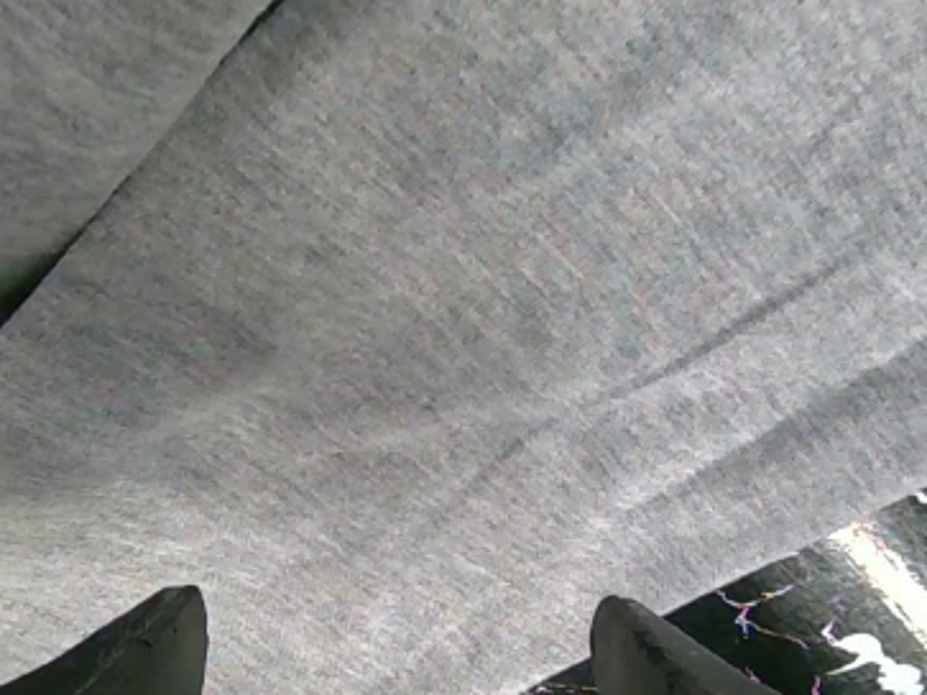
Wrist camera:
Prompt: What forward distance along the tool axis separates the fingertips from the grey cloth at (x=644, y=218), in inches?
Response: Around 1.7 in forward.

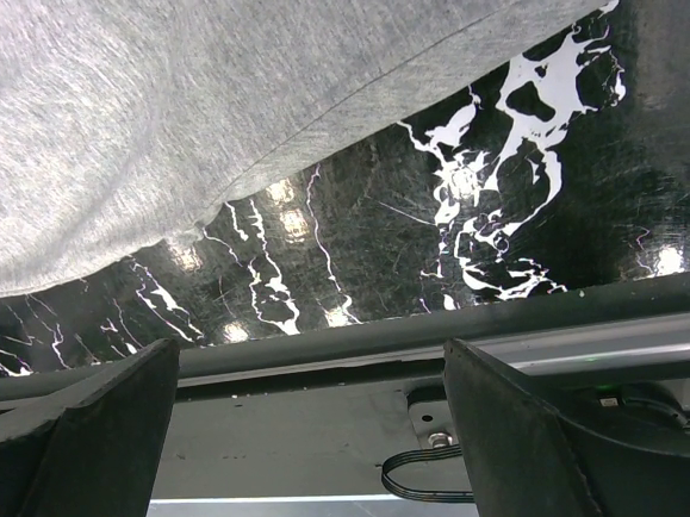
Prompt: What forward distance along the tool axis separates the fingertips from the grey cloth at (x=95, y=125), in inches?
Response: Around 3.7 in forward.

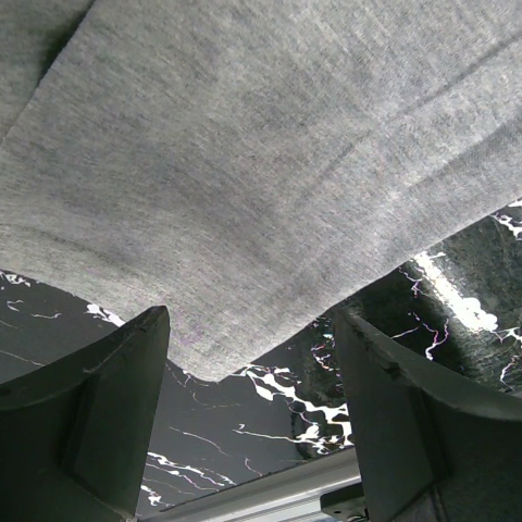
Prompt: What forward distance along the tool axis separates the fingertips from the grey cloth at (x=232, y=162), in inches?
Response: Around 1.3 in forward.

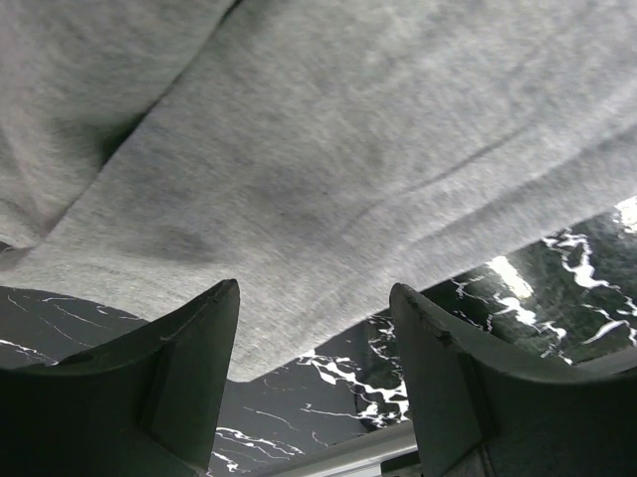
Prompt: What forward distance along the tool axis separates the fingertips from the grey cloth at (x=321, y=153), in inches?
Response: Around 0.9 in forward.

